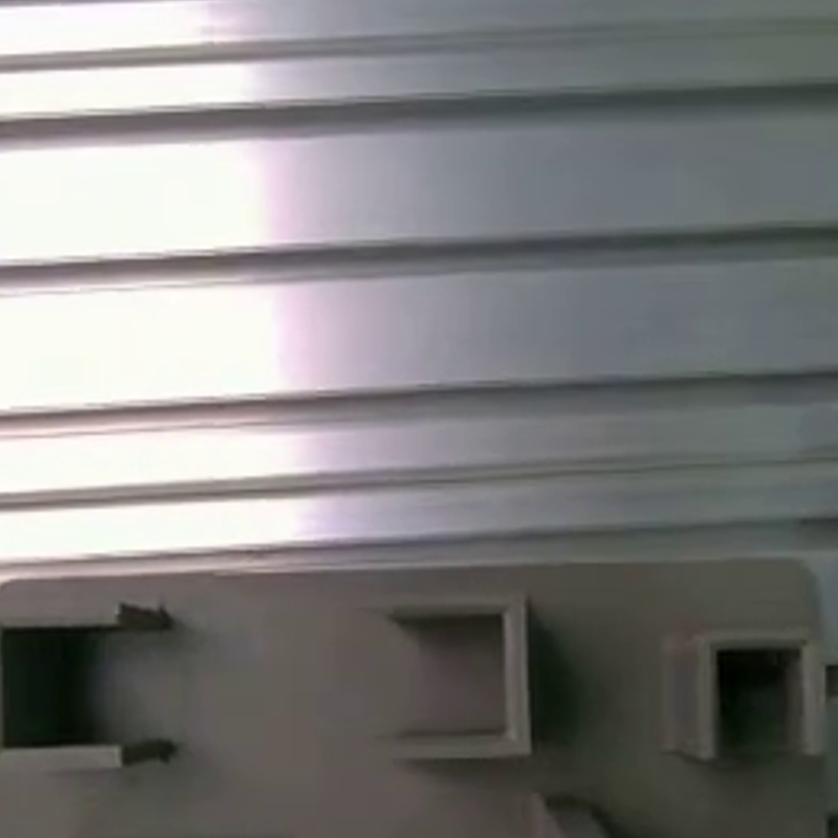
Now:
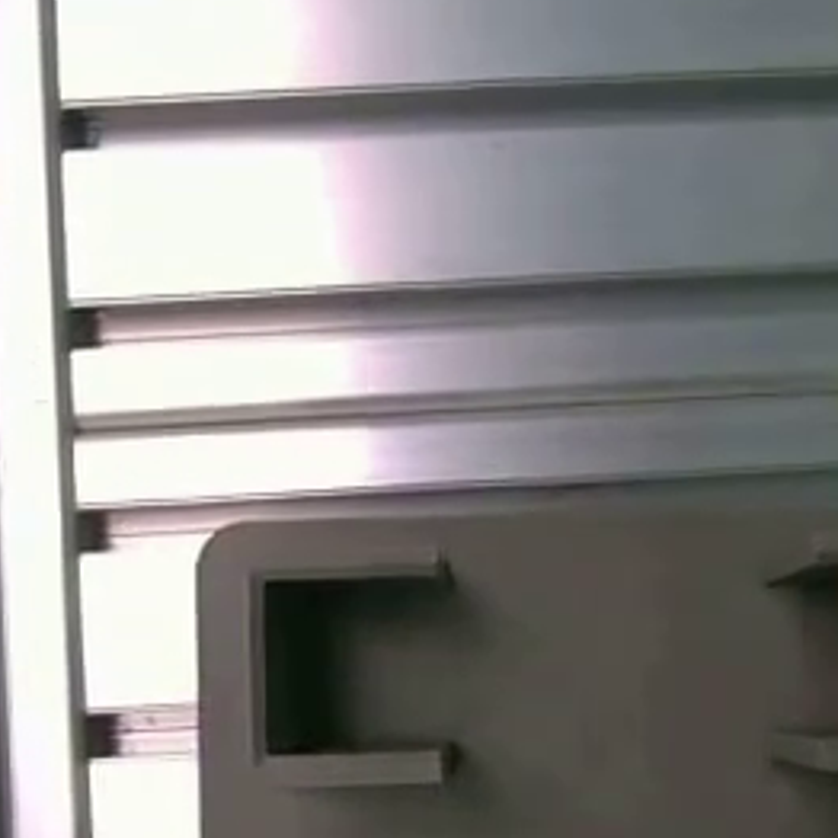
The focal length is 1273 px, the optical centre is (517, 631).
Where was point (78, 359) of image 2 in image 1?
out of view
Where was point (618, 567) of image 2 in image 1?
[293, 612]
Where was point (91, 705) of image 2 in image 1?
out of view
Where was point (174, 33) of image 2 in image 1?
out of view
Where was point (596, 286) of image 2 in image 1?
[286, 402]
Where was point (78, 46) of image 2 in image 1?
out of view
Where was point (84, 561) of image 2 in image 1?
out of view
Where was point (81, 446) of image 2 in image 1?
out of view
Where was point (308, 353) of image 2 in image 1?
[72, 452]
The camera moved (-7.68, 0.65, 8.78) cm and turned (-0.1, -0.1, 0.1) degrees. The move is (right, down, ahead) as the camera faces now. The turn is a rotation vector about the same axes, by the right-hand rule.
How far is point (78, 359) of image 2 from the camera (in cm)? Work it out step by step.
Match in image 1: out of view, so can't triangulate
Depth ≈ 24.9 cm
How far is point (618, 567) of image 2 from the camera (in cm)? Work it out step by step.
Match in image 1: (293, 612)
Lens distortion: small
Corrected for the turn = (293, 612) rotated by (0.1, 0.1, -0.1) degrees = (295, 610)
Shift in x = 295 − 618 = -323 px
Pixels from centre = 295 − 517 = -222 px
Depth = (focal length × move right − pixels from centre × move ahead) / shift = (1273 × (-7.68) − (-222) × 8.78) / (-323) = (-9776.64 − (-1949.16)) / (-323) = -7827.48 / (-323) = 24.2 cm
